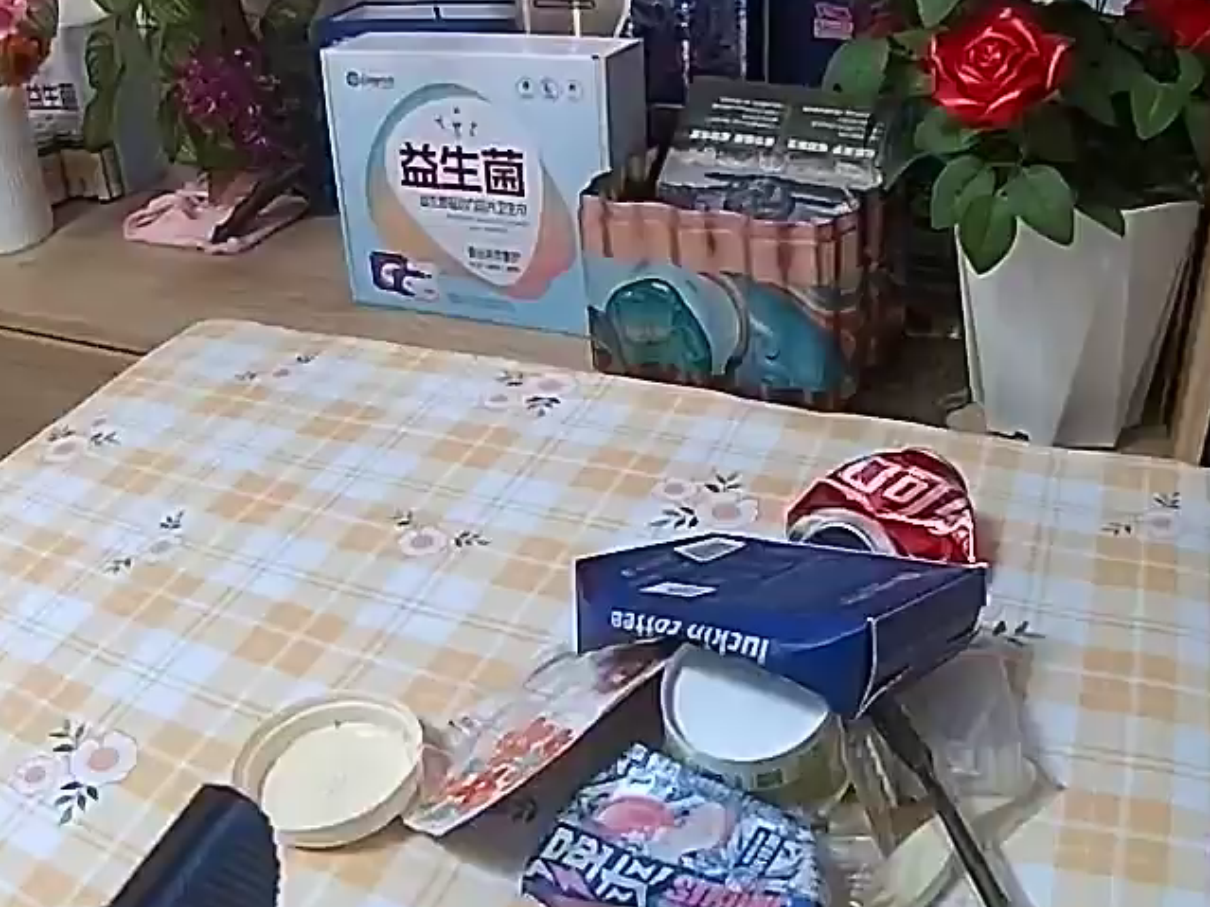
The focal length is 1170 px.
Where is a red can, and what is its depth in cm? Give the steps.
Pixel: (898, 506)
Edges: (810, 486), (976, 514)
Size in the image = sqrt((976 - 810)**2 + (514 - 486)**2) = 168 px
Actual size ~ 9.3 cm
Distance from the camera = focal length * actual size / size in the image = 1170 * 9.3 / 168 = 64.8 cm
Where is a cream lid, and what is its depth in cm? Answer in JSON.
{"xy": [330, 767], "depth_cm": 50.1}
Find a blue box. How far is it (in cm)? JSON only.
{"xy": [769, 614], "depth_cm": 46.1}
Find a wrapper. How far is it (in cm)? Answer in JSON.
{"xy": [682, 860], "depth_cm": 42.9}
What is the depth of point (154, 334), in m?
0.981
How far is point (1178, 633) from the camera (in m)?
0.593
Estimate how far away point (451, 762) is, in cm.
50.1
